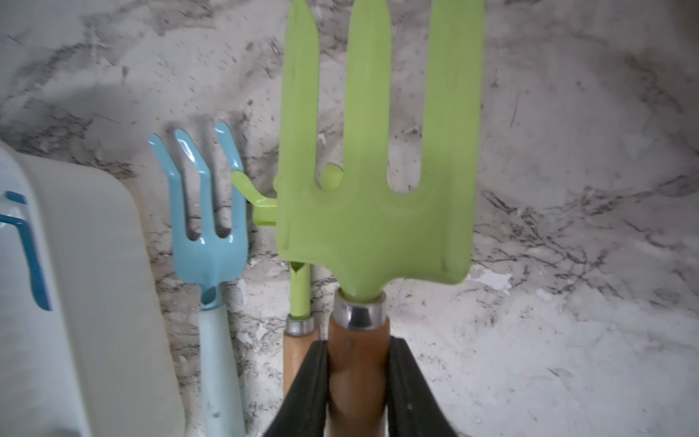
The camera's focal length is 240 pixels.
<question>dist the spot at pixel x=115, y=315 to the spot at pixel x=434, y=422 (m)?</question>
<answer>about 0.18 meters</answer>
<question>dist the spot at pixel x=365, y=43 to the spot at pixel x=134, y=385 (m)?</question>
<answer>about 0.21 meters</answer>
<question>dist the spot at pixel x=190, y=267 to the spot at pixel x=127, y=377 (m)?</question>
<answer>about 0.07 meters</answer>
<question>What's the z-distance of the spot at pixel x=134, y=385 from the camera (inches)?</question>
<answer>about 6 inches</answer>
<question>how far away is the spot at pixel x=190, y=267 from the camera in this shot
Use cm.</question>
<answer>about 18 centimeters</answer>
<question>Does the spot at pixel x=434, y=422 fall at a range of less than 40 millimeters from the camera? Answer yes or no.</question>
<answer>no</answer>
